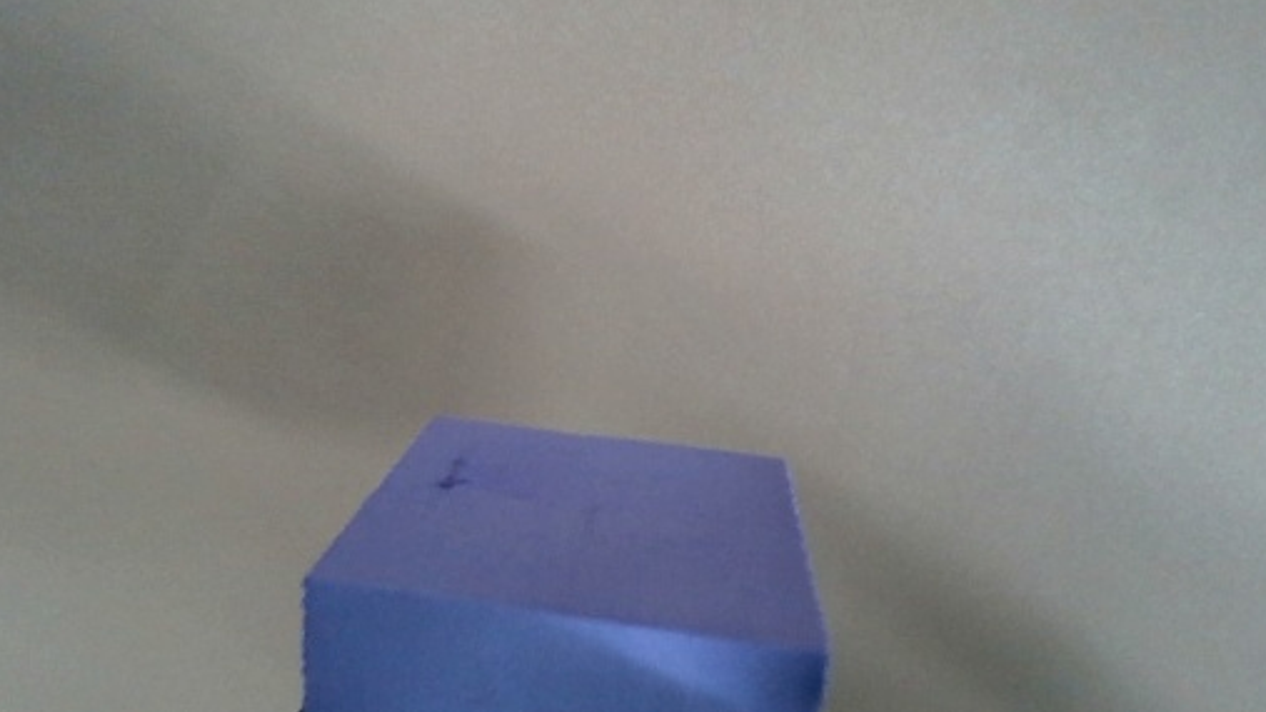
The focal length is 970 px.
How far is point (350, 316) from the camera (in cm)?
26.5
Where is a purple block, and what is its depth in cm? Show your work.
Position in the image: (565, 635)
Edge pixels: (308, 683), (822, 683)
Span in the image = 822 − 308 = 514 px
Physical span ≈ 5.8 cm
Depth = focal length × physical span ÷ span in the image = 970 × 5.8 ÷ 514 = 10.9 cm
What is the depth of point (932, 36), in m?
0.243
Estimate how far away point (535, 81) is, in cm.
24.6
